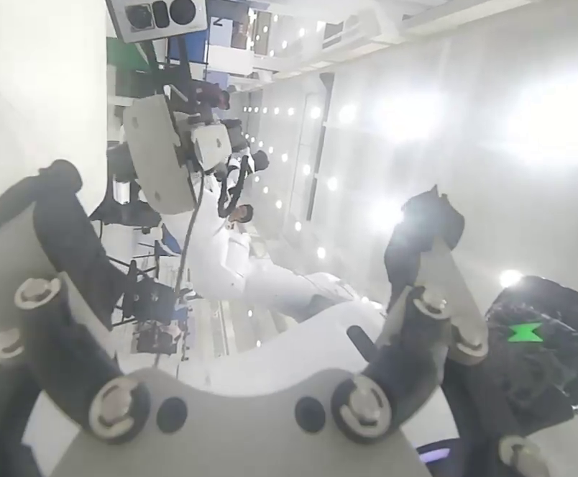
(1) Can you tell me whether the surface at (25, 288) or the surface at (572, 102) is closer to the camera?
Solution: the surface at (25, 288)
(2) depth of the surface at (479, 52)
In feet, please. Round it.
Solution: approximately 11 ft
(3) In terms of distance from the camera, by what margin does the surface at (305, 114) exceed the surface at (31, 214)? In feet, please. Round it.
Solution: approximately 20 ft
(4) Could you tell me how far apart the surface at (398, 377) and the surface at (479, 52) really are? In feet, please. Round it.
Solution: approximately 14 ft
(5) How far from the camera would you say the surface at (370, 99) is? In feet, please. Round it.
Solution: approximately 16 ft
